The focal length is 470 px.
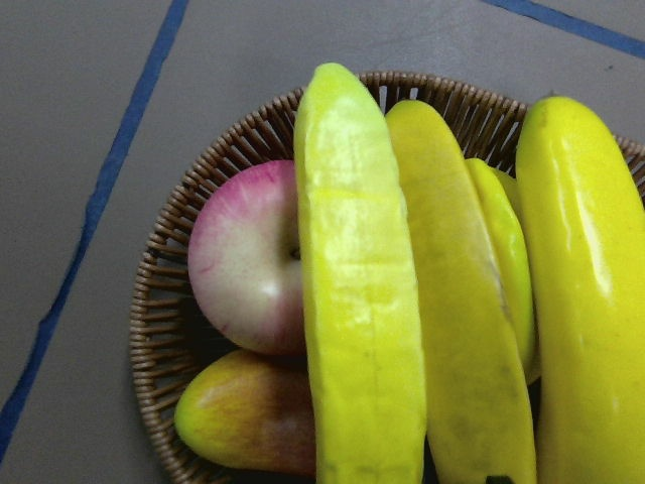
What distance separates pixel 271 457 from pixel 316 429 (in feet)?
0.19

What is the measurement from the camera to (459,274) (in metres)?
0.15

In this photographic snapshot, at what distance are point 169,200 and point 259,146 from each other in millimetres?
48

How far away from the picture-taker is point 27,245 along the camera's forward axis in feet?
0.81

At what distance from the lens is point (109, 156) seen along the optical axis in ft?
0.83

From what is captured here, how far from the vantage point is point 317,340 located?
131 mm

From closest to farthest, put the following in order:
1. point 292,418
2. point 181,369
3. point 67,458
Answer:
1. point 292,418
2. point 181,369
3. point 67,458

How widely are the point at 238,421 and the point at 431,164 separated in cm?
12.0

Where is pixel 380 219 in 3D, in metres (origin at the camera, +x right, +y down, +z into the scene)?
(0.017, -0.006, 0.138)

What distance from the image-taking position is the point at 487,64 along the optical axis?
0.26 meters

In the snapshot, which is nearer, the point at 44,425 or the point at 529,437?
the point at 529,437

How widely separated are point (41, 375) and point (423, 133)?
0.733ft

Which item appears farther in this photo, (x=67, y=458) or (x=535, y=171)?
(x=67, y=458)

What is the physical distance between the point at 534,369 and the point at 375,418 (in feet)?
0.20

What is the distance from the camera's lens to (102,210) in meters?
0.25

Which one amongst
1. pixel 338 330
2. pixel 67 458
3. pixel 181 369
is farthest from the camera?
pixel 67 458

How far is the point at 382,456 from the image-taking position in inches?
5.10

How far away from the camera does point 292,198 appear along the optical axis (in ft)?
0.57

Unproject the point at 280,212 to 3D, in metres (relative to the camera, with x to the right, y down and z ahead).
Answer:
(-0.016, -0.010, 0.172)

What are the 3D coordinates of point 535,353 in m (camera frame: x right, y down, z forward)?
(0.071, 0.038, 0.155)

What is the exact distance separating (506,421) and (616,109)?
0.681 feet

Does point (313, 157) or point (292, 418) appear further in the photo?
point (292, 418)

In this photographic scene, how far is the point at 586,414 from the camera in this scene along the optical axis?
0.445ft
